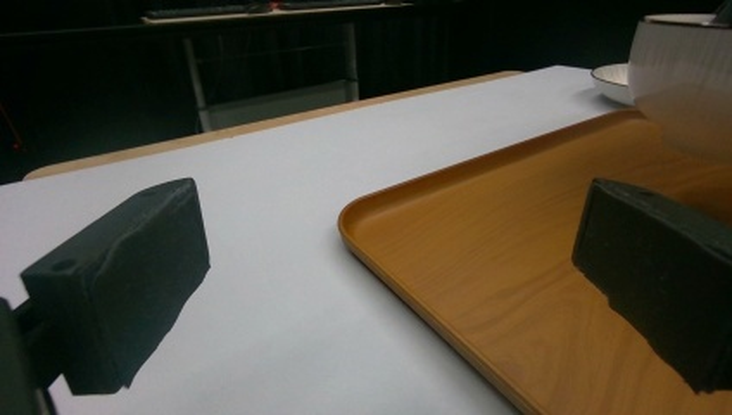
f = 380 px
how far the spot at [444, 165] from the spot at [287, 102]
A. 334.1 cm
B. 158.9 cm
B
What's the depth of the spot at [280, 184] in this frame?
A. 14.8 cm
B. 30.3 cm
B
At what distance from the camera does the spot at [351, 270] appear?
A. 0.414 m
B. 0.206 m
B
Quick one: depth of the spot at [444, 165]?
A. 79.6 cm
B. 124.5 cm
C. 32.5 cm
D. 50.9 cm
C
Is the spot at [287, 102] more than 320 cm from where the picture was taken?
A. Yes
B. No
B
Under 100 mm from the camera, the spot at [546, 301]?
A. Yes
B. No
B
